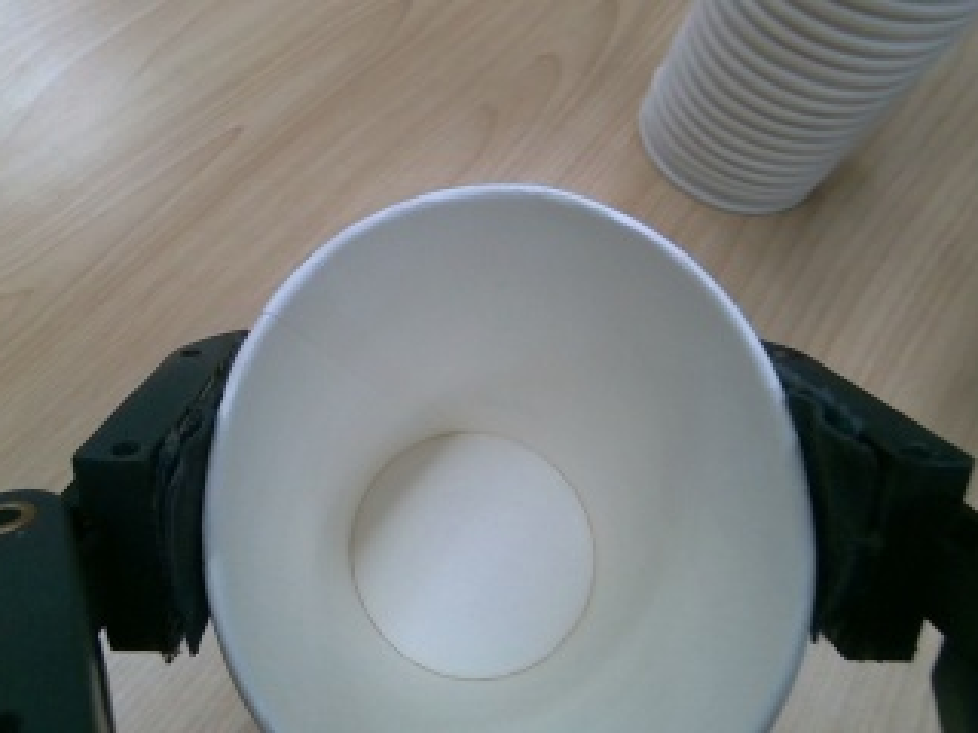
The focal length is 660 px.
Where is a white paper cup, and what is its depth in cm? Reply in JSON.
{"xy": [508, 529], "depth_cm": 12.6}
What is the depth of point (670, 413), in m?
0.093
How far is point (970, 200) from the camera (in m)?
0.255
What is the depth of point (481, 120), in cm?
25.1
